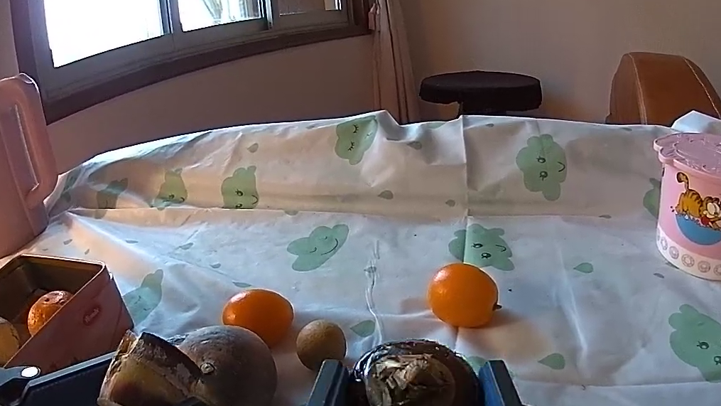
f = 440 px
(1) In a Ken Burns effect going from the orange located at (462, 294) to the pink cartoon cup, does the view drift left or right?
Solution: right
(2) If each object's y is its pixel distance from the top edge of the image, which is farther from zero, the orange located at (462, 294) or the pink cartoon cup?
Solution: the orange
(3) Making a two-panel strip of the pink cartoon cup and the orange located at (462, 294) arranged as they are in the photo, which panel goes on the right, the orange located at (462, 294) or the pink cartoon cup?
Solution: the pink cartoon cup
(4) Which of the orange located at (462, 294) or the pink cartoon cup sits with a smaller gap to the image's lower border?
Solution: the orange
